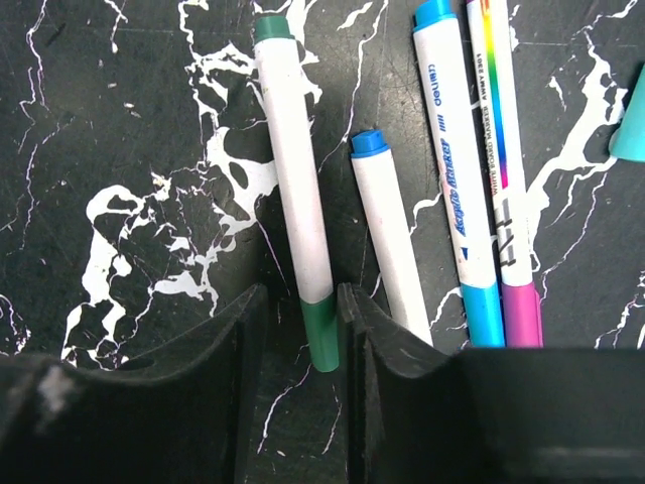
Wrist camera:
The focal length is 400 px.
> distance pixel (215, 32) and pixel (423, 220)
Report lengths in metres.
0.093
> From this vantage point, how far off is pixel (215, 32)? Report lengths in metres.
0.125
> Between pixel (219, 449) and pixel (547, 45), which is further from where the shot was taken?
pixel (547, 45)
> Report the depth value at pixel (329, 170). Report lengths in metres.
0.138
